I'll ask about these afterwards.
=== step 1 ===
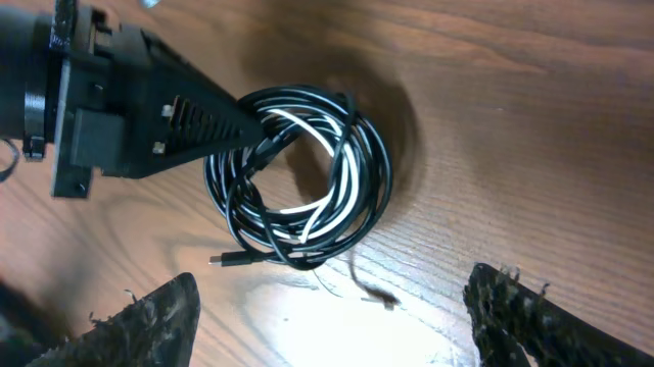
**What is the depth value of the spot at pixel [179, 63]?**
Estimated at 0.166 meters.

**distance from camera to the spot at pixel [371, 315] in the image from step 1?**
I'd say 0.231 meters.

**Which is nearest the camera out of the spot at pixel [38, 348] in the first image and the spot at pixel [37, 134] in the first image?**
I'd say the spot at pixel [37, 134] in the first image.

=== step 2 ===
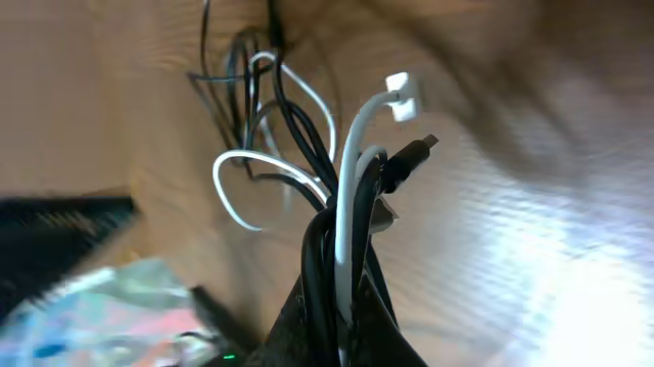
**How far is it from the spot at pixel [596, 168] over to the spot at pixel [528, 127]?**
approx 0.030 meters

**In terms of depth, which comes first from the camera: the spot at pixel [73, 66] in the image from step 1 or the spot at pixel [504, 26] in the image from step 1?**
Looks like the spot at pixel [73, 66] in the image from step 1.

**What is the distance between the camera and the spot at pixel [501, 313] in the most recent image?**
It's about 0.175 meters away.

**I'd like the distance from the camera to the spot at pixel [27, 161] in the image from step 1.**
Estimated at 0.420 meters.

